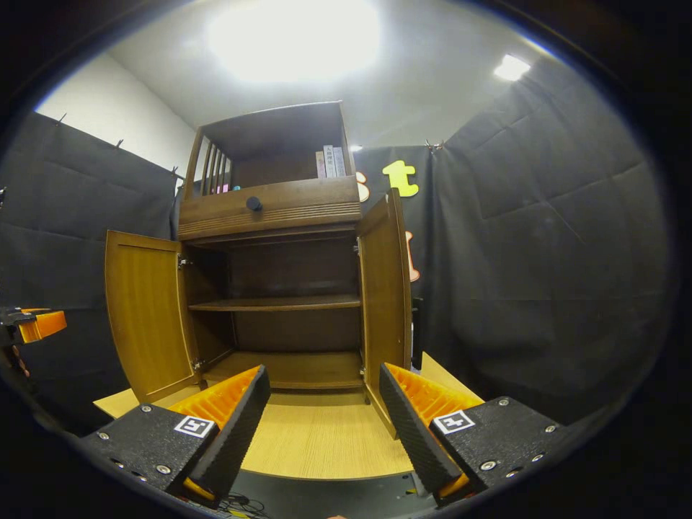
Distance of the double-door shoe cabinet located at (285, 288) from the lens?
approximately 81.8 cm
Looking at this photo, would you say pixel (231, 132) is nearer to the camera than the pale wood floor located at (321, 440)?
no
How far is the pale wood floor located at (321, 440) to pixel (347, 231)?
approximately 58.4 cm
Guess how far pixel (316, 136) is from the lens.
approximately 80.6 cm
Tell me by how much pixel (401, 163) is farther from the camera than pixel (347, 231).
approximately 74.1 cm
